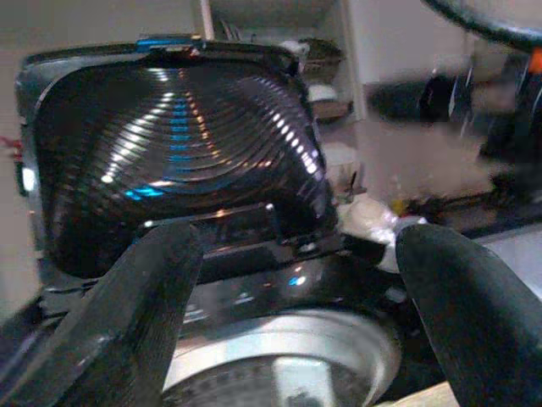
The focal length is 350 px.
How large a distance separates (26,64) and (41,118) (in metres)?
0.07

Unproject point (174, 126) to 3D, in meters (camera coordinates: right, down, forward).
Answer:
(-0.141, -0.109, 0.487)

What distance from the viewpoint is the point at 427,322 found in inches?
3.45

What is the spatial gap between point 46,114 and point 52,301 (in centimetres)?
23.9

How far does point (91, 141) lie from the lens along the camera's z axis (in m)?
0.46

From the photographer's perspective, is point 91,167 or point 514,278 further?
point 91,167

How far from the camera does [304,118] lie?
54.6 centimetres

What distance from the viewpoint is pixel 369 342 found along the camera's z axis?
1.626 ft

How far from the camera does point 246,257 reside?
517 millimetres

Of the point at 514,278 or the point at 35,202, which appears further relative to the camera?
the point at 35,202

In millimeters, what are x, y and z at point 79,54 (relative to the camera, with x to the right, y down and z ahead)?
(-262, -201, 460)

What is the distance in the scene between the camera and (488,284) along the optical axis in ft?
0.22

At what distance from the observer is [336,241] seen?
21.89 inches

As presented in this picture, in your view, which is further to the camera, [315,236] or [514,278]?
[315,236]

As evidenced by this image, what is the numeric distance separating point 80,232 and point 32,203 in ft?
0.22

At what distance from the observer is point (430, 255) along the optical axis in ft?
0.28

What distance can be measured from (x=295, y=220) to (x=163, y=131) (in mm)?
233

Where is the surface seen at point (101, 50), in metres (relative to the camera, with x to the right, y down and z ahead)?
(-0.237, -0.211, 0.470)

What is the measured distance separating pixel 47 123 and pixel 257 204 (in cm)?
29.7

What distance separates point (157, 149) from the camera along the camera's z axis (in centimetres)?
47.9

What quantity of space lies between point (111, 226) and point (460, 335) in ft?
1.51
